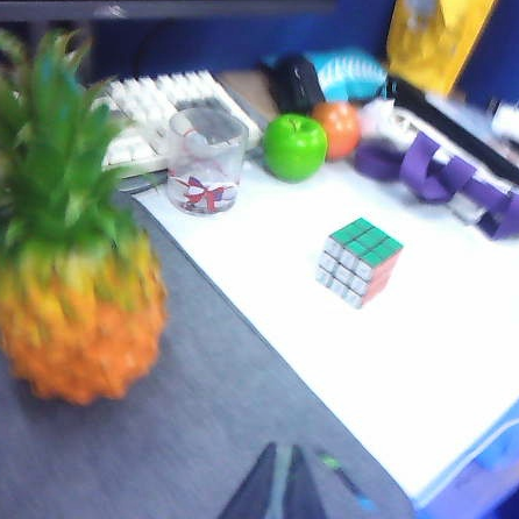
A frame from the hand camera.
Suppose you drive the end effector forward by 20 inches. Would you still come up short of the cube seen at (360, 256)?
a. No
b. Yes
a
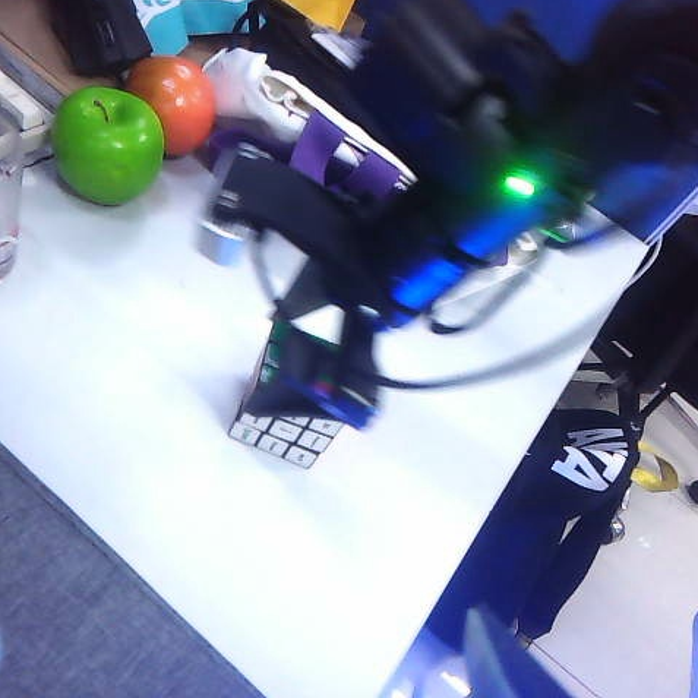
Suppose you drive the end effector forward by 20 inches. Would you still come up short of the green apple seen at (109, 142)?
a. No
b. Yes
a
